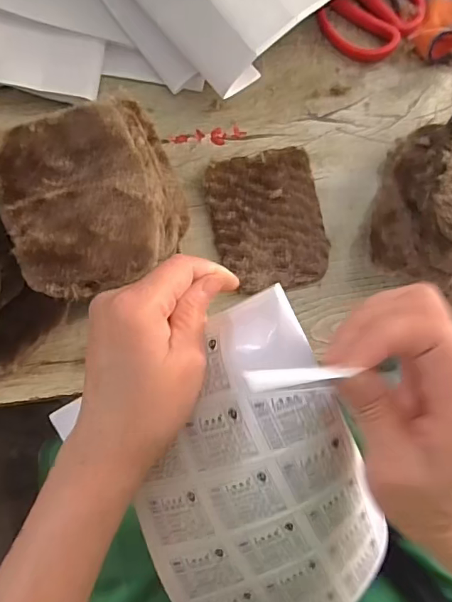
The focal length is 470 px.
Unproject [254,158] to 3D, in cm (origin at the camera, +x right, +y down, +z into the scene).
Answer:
(2.5, -12.5, 42.2)

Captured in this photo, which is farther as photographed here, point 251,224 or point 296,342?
point 251,224

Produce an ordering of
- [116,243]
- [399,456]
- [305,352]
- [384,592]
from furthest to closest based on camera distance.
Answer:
[384,592], [116,243], [305,352], [399,456]

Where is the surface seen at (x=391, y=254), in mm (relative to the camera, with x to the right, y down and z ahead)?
(128, -35, 361)

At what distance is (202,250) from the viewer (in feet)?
1.330

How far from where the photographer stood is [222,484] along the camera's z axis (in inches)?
10.21

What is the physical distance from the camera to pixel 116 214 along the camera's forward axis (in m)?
0.320

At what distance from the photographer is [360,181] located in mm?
431

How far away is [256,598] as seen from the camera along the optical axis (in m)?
0.284

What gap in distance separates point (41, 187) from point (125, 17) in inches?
8.74

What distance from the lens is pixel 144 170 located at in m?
0.340

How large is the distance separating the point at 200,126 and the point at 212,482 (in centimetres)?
32.1

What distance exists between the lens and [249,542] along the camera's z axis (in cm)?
26.8

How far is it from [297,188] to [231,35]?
0.436 ft

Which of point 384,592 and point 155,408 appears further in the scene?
point 384,592

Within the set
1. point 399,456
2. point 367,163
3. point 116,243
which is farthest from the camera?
point 367,163

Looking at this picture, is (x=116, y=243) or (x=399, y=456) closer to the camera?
(x=399, y=456)

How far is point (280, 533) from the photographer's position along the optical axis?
267 mm

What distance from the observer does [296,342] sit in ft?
0.762

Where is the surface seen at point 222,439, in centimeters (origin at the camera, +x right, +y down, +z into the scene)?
(-0.2, 7.6, 25.4)

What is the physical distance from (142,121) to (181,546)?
0.999 feet

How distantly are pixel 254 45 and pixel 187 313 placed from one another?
0.848 ft

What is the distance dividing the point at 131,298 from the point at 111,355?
2.9 centimetres
